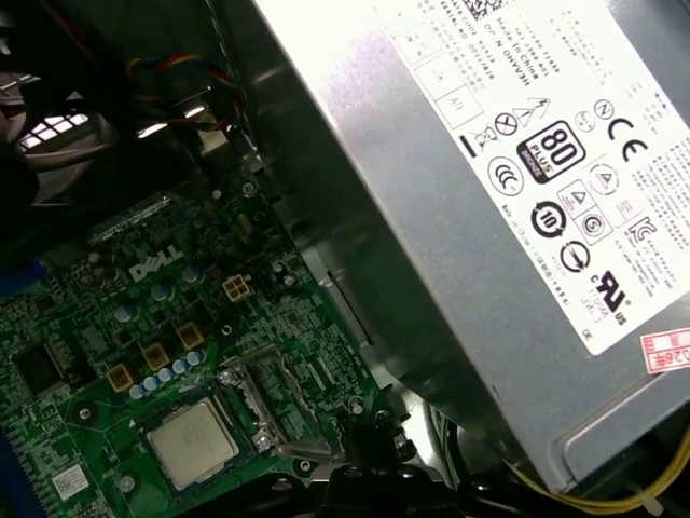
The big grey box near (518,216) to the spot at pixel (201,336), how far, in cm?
16.2
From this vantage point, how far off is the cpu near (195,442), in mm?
197
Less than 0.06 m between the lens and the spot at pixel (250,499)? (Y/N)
N
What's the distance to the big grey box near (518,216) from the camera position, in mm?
78
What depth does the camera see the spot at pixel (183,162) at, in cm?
18.6
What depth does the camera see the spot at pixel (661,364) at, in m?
0.077
